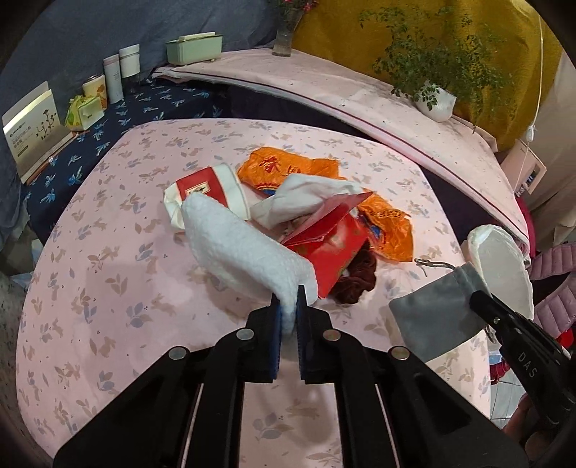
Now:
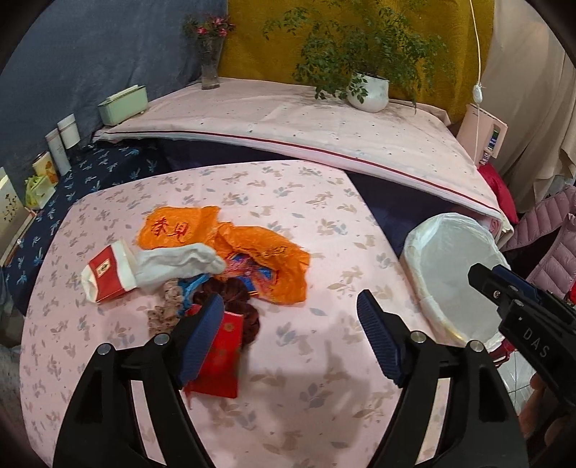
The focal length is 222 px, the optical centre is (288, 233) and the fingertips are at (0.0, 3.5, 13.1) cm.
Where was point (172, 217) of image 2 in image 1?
[284, 159]
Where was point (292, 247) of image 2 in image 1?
[401, 215]
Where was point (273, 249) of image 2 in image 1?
[388, 212]
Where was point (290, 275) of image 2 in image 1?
[399, 238]
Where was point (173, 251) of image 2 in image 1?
[332, 182]
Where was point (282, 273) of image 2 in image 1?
[391, 235]
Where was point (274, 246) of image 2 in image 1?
[389, 209]
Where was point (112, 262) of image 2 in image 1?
[213, 186]
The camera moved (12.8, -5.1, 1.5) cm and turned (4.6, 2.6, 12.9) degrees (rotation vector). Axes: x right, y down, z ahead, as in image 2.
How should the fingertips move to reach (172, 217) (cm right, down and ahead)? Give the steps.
In image 1: (284, 159)
Lens distortion: too large to triangulate
Depth ≈ 28.8 cm
Right of the camera ≈ -16.7 cm
Down from the camera ≈ -2.3 cm
Offset = (right, down, depth) - fingertips = (-16.7, -2.3, 28.8) - (0.0, 3.5, 13.1) = (-16.7, -5.8, 15.7) cm
Between the fingers? no
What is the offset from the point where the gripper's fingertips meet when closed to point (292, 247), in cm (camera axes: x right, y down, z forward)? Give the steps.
In image 1: (401, 215)
Lens distortion: too large to triangulate
Depth ≈ 26.5 cm
Right of the camera = (x - centre x) · depth / focal length = (292 - 288) · 26.5 / 222 = 0.5 cm
Down from the camera = (y - centre y) · depth / focal length = (247 - 233) · 26.5 / 222 = 1.7 cm
Offset = (right, down, depth) - fingertips = (0.5, 1.7, 26.5) - (0.0, 3.5, 13.1) = (0.5, -1.8, 13.4) cm
Between the fingers? no
